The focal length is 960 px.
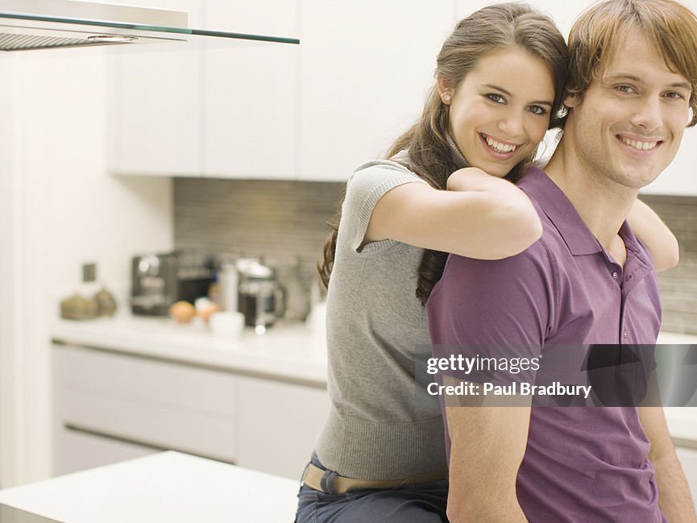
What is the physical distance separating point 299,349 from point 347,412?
162 cm

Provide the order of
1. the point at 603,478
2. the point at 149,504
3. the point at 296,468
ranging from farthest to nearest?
the point at 296,468, the point at 149,504, the point at 603,478

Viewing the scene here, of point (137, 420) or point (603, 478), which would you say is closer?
point (603, 478)

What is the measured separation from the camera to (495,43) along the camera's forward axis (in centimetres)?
141

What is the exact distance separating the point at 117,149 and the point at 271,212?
62cm

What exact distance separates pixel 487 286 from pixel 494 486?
252mm

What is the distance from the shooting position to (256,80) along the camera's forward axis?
3.25 meters

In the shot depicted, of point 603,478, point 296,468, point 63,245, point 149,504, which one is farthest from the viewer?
point 63,245

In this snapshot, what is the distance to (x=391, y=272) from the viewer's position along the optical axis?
55.4 inches

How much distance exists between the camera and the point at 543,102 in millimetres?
1428

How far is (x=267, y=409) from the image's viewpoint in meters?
2.98

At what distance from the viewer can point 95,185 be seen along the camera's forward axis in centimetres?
359

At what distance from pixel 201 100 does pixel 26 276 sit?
877 mm

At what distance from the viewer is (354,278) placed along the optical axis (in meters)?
1.41

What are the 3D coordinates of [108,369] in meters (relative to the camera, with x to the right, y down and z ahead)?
(-0.84, 0.38, 3.34)

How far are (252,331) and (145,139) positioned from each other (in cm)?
82

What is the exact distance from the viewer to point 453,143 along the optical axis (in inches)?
59.7

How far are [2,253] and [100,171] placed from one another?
481 mm

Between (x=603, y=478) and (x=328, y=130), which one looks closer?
(x=603, y=478)

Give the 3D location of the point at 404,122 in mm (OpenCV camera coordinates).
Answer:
(169, -425, 2946)

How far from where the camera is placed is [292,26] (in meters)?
3.14

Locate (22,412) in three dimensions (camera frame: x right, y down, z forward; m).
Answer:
(-1.18, 0.54, 3.45)
